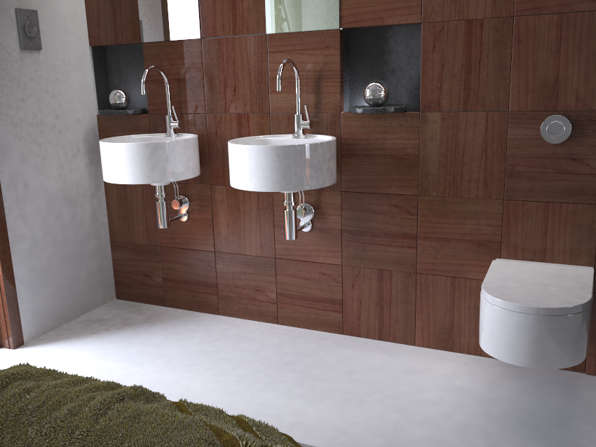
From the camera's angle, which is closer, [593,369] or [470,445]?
[470,445]

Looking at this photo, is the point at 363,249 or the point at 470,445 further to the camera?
the point at 363,249

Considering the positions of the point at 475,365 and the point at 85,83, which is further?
the point at 85,83

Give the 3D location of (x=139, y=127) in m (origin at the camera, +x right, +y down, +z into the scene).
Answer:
(-0.75, -0.45, 2.91)

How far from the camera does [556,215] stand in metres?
2.24

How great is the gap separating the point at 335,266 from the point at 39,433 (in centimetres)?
167

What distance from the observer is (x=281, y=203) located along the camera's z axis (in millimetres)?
2689

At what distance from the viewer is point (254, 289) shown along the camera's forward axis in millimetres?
2848

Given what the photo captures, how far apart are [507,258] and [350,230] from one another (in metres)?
0.62

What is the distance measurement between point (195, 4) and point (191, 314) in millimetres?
1416

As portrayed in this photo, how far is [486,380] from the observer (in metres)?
2.28

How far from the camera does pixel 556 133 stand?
84.6 inches

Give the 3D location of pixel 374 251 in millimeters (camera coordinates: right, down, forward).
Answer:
(314, 114, 2558)

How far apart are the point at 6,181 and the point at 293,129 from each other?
3.97 ft

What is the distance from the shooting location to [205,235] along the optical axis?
114 inches

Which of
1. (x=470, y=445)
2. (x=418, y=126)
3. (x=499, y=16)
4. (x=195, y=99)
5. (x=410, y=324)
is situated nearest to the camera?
(x=470, y=445)

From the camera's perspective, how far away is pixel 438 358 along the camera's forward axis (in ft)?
8.09

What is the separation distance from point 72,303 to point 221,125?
3.69ft

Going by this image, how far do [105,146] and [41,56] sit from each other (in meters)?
0.55

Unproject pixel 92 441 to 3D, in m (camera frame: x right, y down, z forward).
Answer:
(-0.36, 0.38, 1.07)

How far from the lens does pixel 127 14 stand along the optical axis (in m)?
2.80

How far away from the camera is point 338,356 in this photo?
2504mm

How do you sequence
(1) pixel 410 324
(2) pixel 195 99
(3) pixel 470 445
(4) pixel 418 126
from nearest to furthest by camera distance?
(3) pixel 470 445 → (4) pixel 418 126 → (1) pixel 410 324 → (2) pixel 195 99
